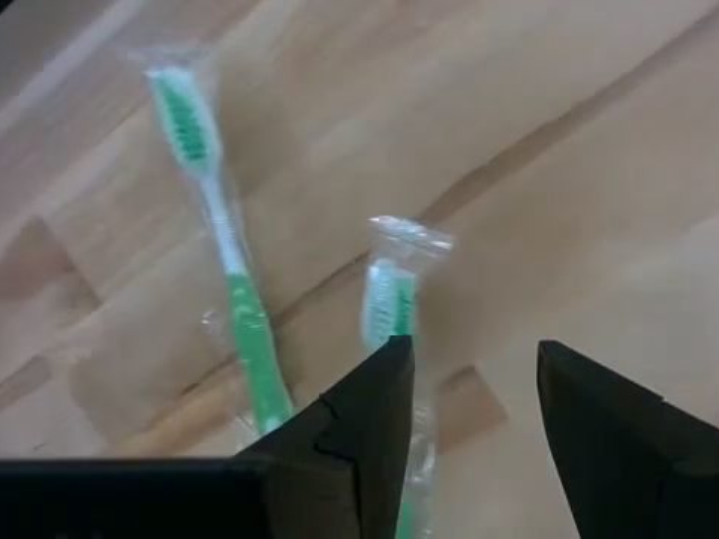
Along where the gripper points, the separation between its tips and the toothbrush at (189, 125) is 57 millimetres.
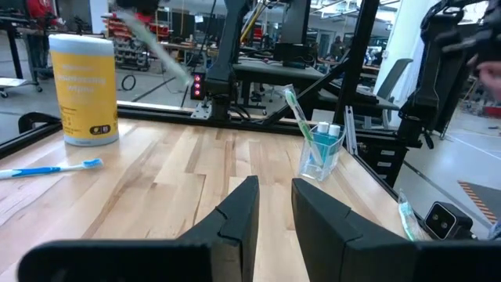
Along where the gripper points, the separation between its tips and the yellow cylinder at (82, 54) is 333 millimetres.
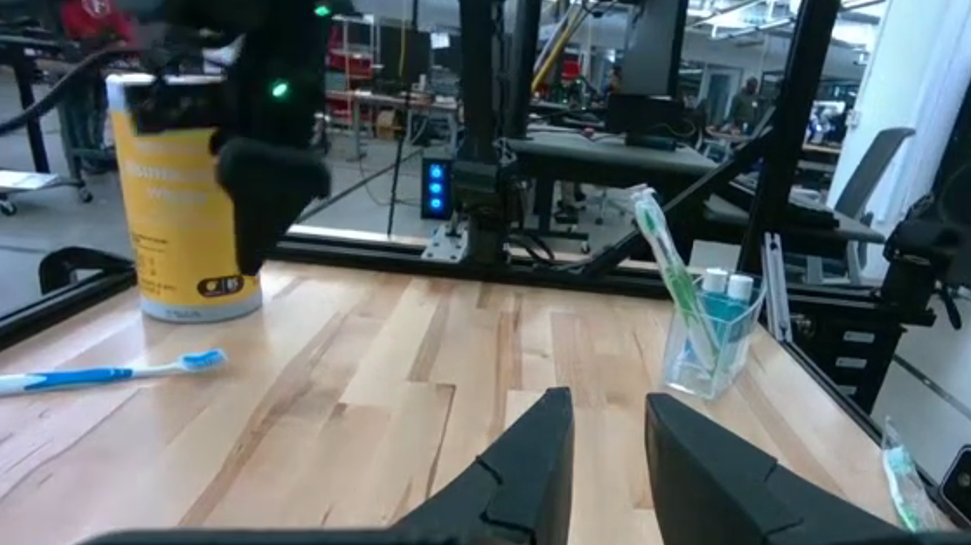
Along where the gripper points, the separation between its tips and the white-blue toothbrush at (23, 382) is 229 millimetres.
